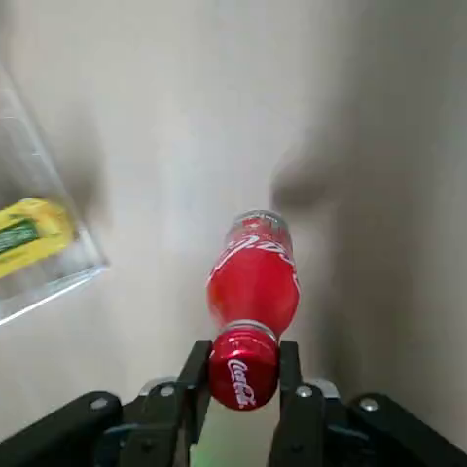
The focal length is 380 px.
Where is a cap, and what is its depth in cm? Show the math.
Position in the image: (244, 354)
Endpoints: (243, 324), (243, 410)
Span in pixels = 410 - 324 = 86 px
Real span ≈ 3.1 cm
Depth = focal length × real span / span in pixels = 380 × 3.1 / 86 = 13.7 cm
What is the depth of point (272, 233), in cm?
22.7
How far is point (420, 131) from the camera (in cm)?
35.2
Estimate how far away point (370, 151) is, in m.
0.361
